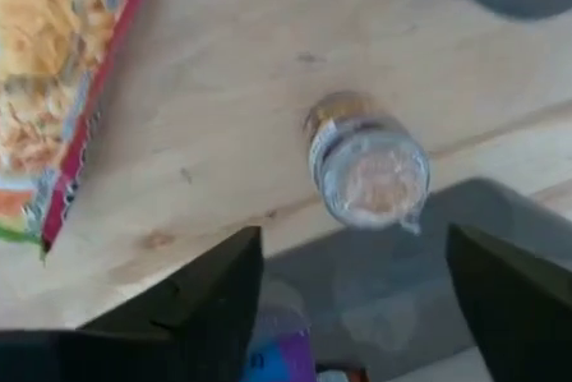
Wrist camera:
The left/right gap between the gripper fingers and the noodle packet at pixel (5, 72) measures 9.9cm left.
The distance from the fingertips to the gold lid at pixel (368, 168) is 3.1cm.
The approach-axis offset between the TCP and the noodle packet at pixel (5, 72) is 2.3cm.
